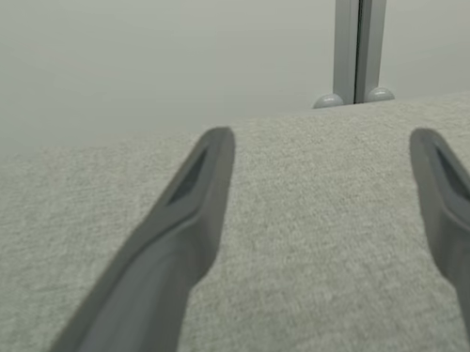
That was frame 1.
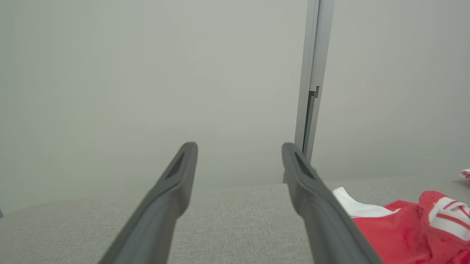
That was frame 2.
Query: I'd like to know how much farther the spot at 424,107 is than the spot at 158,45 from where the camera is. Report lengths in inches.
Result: Relative to the camera, the spot at 424,107 is deeper than the spot at 158,45 by 3.9 inches.
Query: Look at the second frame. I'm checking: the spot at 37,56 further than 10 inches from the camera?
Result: Yes
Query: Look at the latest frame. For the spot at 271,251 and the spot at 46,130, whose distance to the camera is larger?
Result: Comparing the spot at 271,251 with the spot at 46,130, the object at greater depth is the spot at 46,130.
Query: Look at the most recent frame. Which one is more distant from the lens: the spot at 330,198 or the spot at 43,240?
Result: Between the spot at 330,198 and the spot at 43,240, the one lying at greater depth is the spot at 43,240.
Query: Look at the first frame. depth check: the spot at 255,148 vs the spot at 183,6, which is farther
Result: Of the spot at 255,148 and the spot at 183,6, the one with the larger depth is the spot at 183,6.
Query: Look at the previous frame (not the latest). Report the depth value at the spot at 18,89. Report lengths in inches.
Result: The range from the camera to the spot at 18,89 is 19.1 inches.
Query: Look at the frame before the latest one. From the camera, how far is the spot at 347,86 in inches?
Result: Seen from the camera, the spot at 347,86 lies at a depth of 21.2 inches.
